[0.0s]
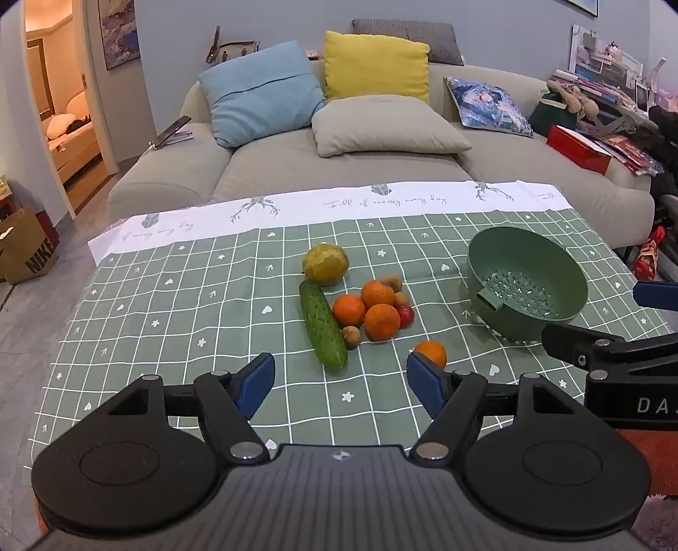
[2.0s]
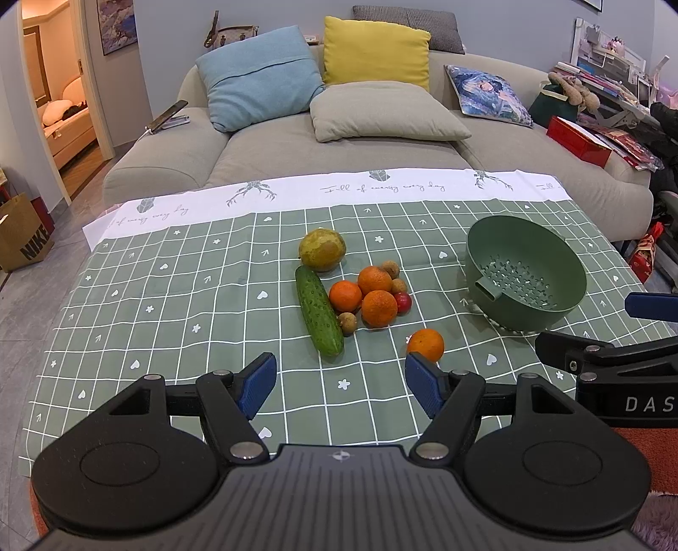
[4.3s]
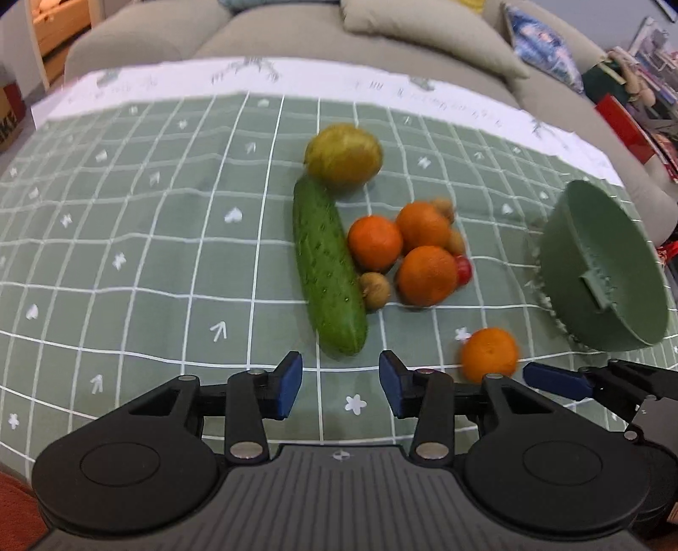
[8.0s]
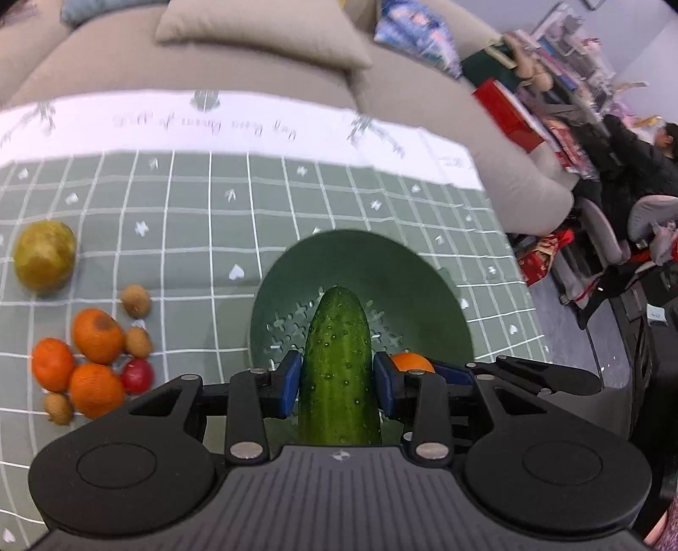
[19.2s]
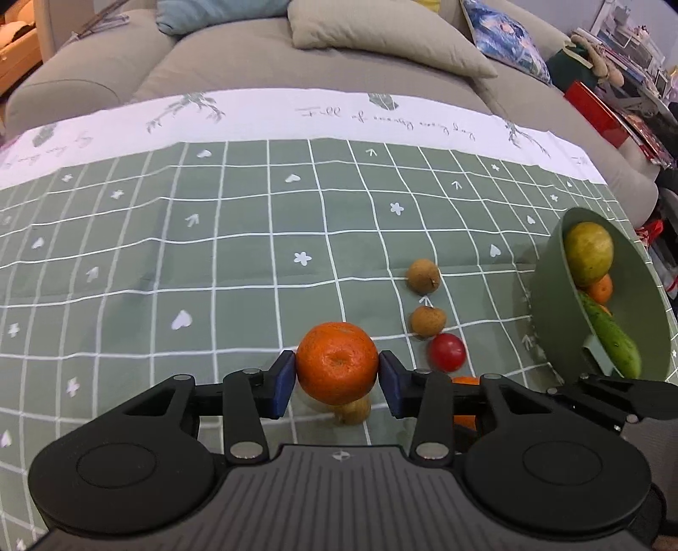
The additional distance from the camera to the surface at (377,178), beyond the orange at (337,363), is 19cm.
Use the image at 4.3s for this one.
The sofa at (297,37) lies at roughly 49cm from the camera.
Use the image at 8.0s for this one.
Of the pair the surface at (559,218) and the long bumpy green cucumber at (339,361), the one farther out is the surface at (559,218).
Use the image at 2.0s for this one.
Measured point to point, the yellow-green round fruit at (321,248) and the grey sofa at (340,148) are 47cm apart.
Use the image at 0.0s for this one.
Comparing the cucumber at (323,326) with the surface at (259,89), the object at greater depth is the surface at (259,89).
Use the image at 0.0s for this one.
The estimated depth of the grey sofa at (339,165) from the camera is 80cm.
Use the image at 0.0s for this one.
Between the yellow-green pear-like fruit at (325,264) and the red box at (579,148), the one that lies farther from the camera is the red box.
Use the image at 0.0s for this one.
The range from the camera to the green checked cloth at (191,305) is 46cm.
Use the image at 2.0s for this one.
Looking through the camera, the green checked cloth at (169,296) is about 45cm away.
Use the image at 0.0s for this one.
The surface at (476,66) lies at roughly 118cm from the camera.
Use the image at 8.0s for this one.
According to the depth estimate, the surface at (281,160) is 38cm from the camera.
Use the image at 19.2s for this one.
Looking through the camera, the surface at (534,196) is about 37cm away.
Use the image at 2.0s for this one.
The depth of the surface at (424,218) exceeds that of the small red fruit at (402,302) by 17cm.
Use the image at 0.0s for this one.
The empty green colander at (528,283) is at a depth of 47cm.
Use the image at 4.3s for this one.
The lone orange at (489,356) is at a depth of 20cm.
